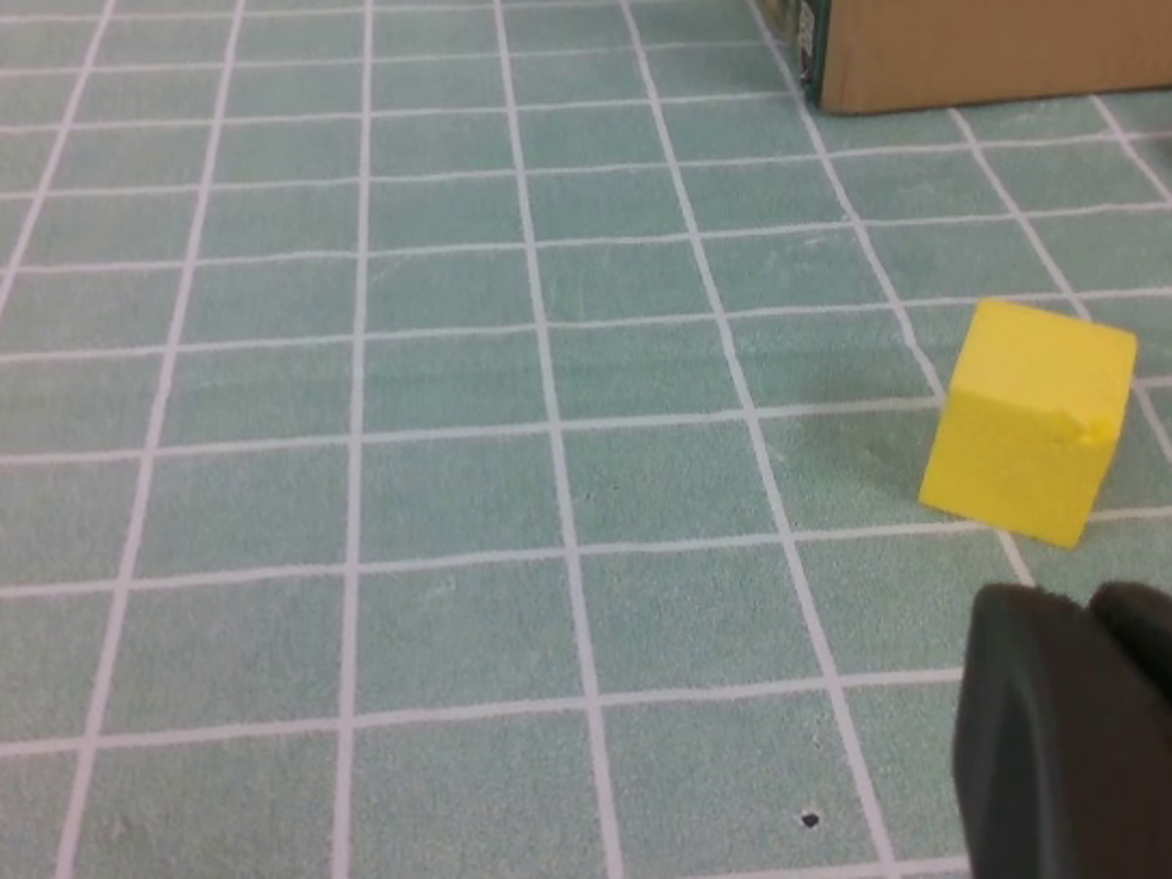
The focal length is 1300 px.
Question: The yellow block, length end to end in centimeters?
Answer: 4.9 cm.

